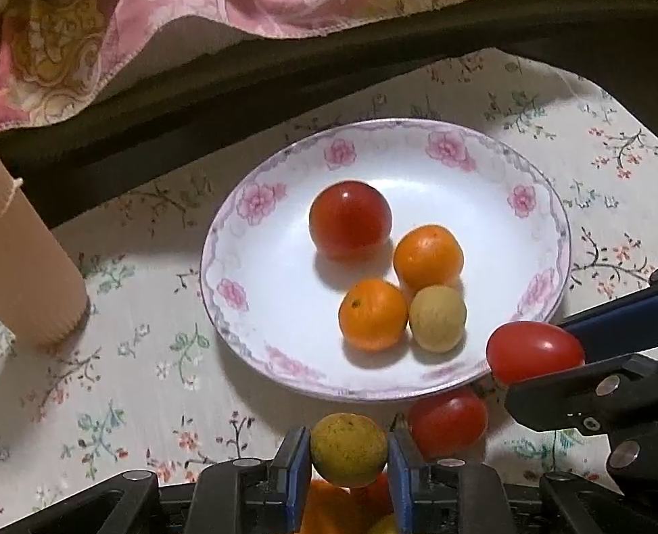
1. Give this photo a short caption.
Robot grippers sorting small fruit
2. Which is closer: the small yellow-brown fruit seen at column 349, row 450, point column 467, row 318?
the small yellow-brown fruit seen at column 349, row 450
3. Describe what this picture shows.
Two black grippers hold a yellowish-brown fruit and a red tomato near a white floral plate with a tomato, two small oranges and a tan round fruit on a flowered tablecloth.
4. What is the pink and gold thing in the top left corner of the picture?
patterned fabric
